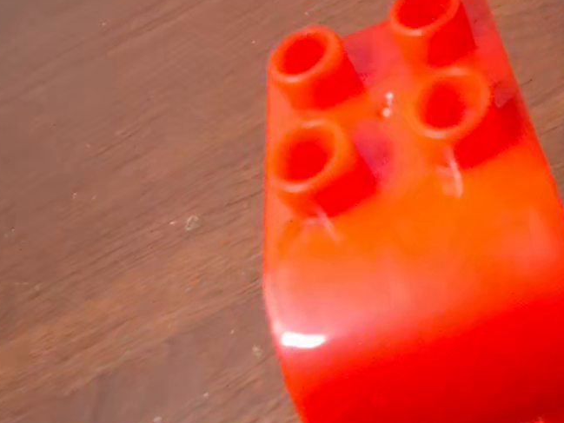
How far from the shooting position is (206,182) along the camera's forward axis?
22.7cm

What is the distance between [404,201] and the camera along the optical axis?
0.240 ft

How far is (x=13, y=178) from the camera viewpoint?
11.41 inches

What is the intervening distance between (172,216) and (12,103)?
0.145 metres

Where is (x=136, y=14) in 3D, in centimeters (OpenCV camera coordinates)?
(-6.9, -9.5, 33.0)

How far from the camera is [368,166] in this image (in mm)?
77

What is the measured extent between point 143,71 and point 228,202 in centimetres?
10.4

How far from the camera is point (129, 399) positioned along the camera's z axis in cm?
19.4

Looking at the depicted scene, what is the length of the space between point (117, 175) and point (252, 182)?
0.204ft

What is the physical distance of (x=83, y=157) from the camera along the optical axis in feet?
0.895

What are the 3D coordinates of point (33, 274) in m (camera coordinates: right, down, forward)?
(-0.081, 0.019, 0.247)

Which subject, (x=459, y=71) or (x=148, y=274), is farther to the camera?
(x=148, y=274)

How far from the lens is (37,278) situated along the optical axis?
0.805 ft

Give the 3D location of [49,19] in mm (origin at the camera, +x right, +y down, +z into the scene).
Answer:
(-120, -100, 371)

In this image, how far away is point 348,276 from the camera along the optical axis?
7.3 cm

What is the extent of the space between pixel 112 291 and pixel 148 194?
0.035 metres

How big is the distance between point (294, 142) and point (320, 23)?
185mm

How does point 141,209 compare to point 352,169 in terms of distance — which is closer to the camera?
point 352,169

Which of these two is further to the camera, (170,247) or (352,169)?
(170,247)

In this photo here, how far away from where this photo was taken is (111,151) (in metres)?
0.266

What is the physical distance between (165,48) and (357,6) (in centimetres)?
9.6
